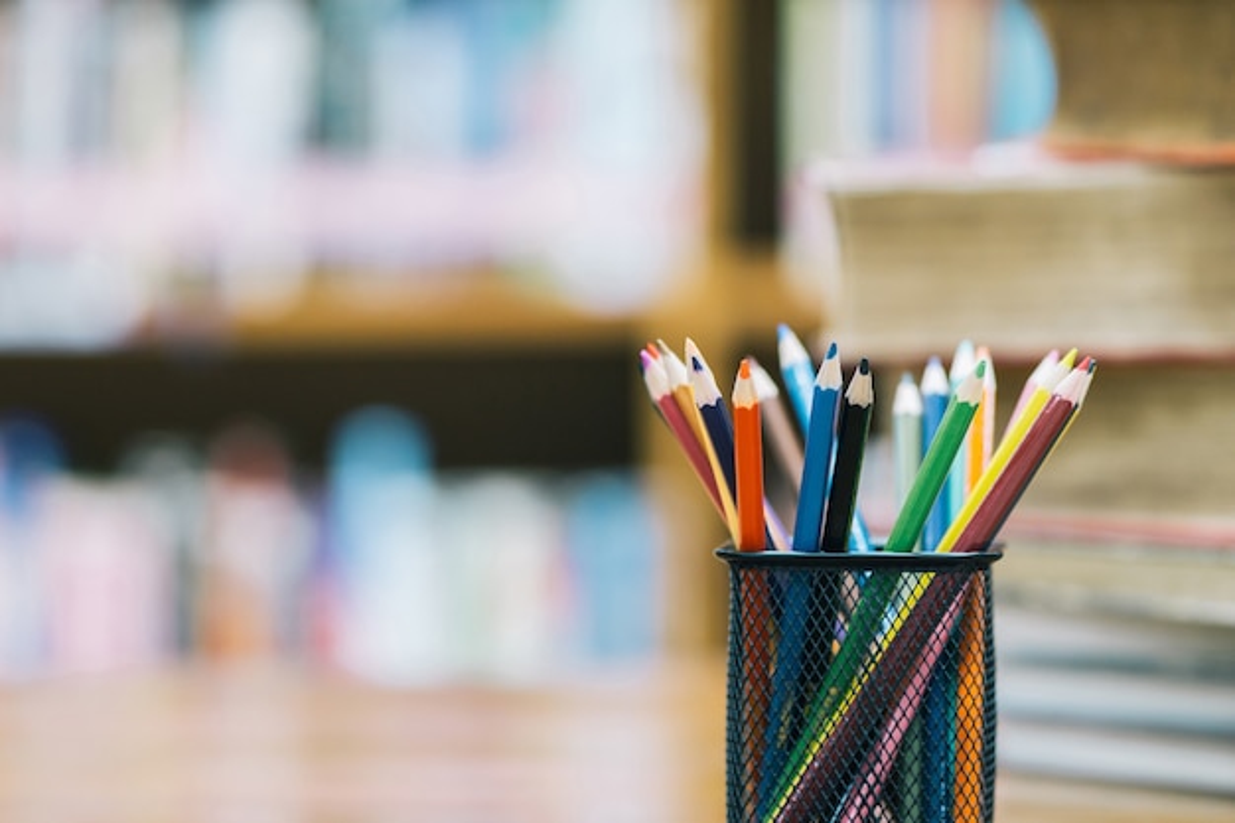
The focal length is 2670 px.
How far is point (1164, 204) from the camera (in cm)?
105.8
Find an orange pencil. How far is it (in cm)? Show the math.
Position in the image: (748, 460)
Edges: (744, 358), (752, 549)
Size in pixels = sqrt((752 - 744)**2 + (549 - 358)**2) = 191 px
Actual size ~ 5.8 cm
Distance = focal length * actual size / size in pixels = 2670 * 5.8 / 191 = 81.1 cm
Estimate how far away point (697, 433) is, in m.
0.83
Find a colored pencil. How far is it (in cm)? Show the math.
Position in the image: (882, 589)
Edges: (780, 802), (981, 368)
Size in pixels = sqrt((981 - 780)**2 + (802 - 368)**2) = 478 px
Actual size ~ 14.7 cm
Distance = focal length * actual size / size in pixels = 2670 * 14.7 / 478 = 82.1 cm
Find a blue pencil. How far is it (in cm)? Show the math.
Position in the image: (817, 452)
Edges: (803, 549), (833, 344)
Size in pixels = sqrt((833 - 803)**2 + (549 - 344)**2) = 207 px
Actual size ~ 6.3 cm
Distance = focal length * actual size / size in pixels = 2670 * 6.3 / 207 = 81.3 cm
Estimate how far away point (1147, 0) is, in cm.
109.2
